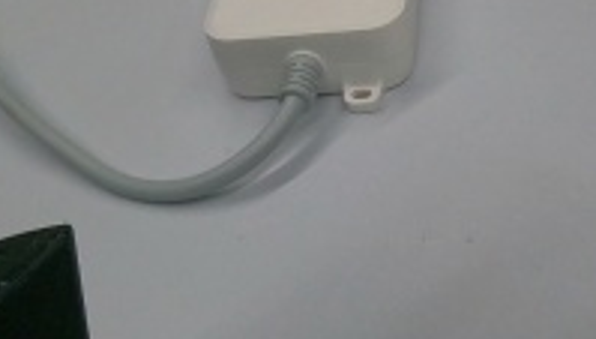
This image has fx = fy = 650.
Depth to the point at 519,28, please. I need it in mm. Approx. 236 mm
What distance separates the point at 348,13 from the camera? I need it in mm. Approx. 219 mm
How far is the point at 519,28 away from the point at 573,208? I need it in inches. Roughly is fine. Approx. 3 in
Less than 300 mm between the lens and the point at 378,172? Yep
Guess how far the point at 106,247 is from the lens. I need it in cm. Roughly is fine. Approx. 22 cm
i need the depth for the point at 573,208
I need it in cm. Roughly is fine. Approx. 18 cm
